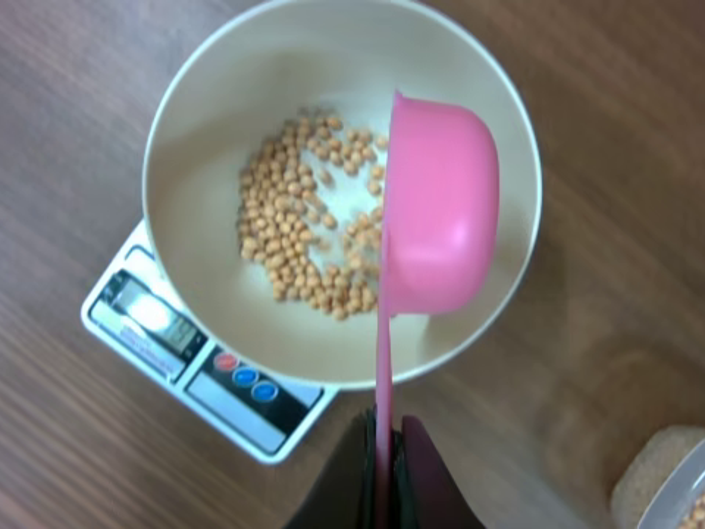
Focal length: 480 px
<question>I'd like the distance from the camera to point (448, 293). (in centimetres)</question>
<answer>13.3 centimetres</answer>
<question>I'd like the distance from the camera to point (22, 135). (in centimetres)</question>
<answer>31.1 centimetres</answer>
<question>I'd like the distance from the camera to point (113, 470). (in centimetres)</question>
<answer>30.7 centimetres</answer>
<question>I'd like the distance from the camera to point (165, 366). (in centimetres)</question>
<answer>29.1 centimetres</answer>
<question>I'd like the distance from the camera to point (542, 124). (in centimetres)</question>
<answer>29.8 centimetres</answer>
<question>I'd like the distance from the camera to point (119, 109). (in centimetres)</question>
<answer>30.9 centimetres</answer>
